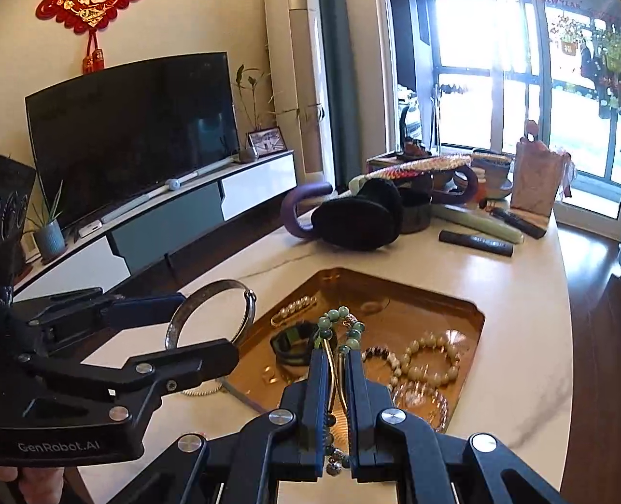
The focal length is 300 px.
Which is the more faraway one, the spot at pixel (241,115) or the spot at pixel (329,147)? Answer in a sentence. Answer: The spot at pixel (329,147) is further.
Need depth of the spot at pixel (117,108) from the camera. Answer in a sentence. Answer: The spot at pixel (117,108) sits about 1.0 m away.
How far does the camera sit from the spot at pixel (208,116)? Tell me briefly. Answer: 1.4 m.
